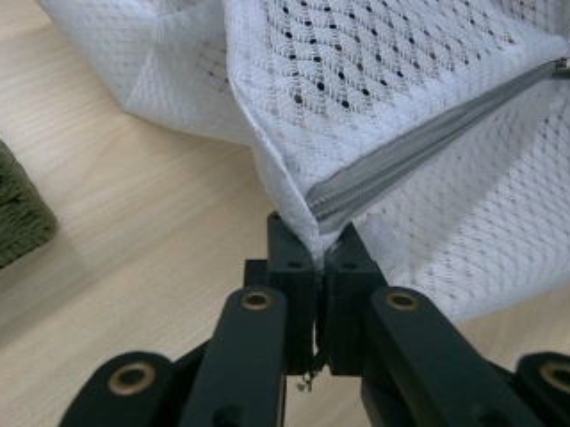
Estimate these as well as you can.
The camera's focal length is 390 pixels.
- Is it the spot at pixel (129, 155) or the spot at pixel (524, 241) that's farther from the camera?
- the spot at pixel (129, 155)
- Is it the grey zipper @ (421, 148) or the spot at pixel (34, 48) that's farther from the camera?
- the spot at pixel (34, 48)
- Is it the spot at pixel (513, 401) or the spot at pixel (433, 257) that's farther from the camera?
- the spot at pixel (433, 257)
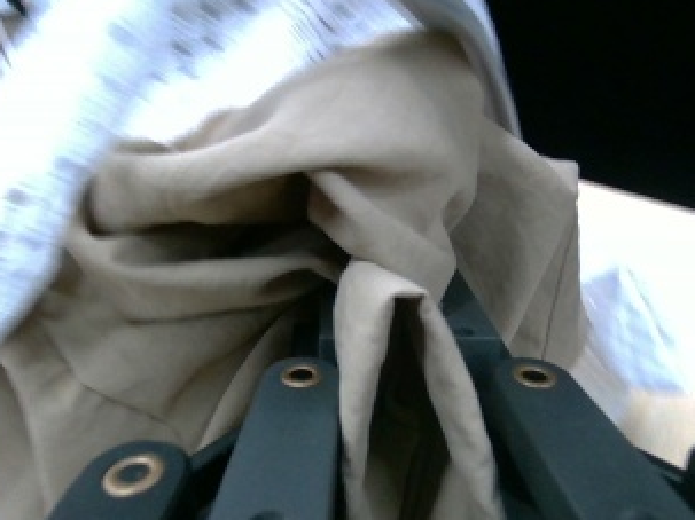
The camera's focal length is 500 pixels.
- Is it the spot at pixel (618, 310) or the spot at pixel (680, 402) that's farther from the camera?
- the spot at pixel (618, 310)
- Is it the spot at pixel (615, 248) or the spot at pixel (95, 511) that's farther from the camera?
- the spot at pixel (615, 248)
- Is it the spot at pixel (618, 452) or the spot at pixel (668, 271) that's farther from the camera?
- the spot at pixel (668, 271)
